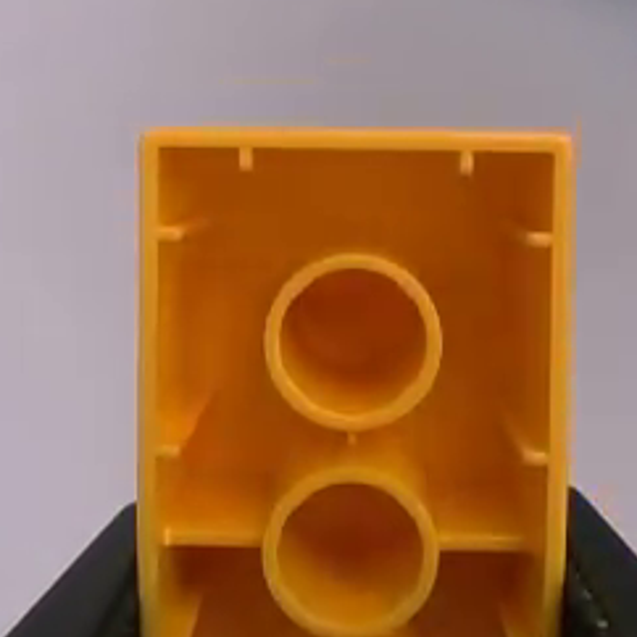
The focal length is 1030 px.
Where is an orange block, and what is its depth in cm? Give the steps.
Position in the image: (359, 456)
Edges: (138, 464), (567, 464)
Apparent size = 567 - 138 = 429 px
True size ~ 3.4 cm
Depth = focal length * true size / apparent size = 1030 * 3.4 / 429 = 8.2 cm
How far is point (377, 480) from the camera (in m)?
0.08
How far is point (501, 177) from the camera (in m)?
0.09
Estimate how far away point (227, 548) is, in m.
0.09
